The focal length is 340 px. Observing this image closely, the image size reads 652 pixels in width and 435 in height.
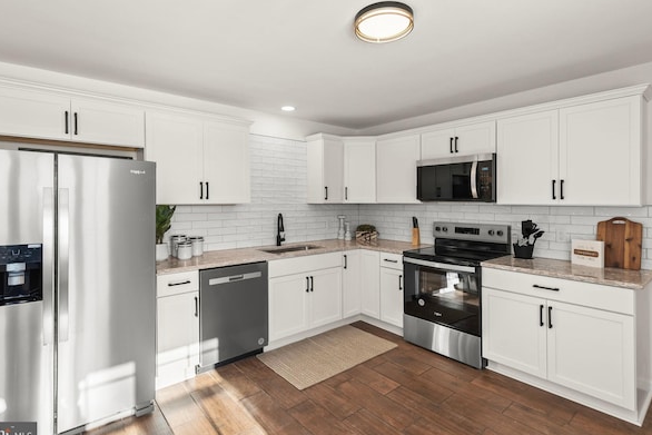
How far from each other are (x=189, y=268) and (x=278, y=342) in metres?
1.28

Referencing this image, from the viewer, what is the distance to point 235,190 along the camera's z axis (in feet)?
11.4

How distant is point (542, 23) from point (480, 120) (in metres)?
1.31

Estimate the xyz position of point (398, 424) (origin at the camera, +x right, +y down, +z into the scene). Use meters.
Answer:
(0.49, 1.39, 2.34)

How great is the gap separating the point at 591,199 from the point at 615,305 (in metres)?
0.81

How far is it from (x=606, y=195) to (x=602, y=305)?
2.74 ft

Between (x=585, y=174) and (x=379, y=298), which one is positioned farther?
(x=379, y=298)

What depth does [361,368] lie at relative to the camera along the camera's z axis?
309 centimetres

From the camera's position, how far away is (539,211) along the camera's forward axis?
10.7 feet

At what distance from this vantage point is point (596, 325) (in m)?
2.46

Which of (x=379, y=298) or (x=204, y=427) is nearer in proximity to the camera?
(x=204, y=427)

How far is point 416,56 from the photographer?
2.44m

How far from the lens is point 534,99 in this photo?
3251mm

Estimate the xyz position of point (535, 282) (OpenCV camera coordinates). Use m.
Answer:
(1.64, 0.50, 2.73)

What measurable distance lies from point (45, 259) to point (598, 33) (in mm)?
3687

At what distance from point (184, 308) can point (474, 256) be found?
8.86 feet

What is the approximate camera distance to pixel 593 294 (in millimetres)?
2463

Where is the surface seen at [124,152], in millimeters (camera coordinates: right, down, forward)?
(-1805, -578, 2967)

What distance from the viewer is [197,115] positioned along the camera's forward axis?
315 centimetres

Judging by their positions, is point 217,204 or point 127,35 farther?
point 217,204

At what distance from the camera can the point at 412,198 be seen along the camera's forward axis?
13.0 ft

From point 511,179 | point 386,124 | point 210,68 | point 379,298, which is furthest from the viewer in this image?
point 386,124

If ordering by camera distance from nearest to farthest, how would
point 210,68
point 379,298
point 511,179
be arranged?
point 210,68 → point 511,179 → point 379,298
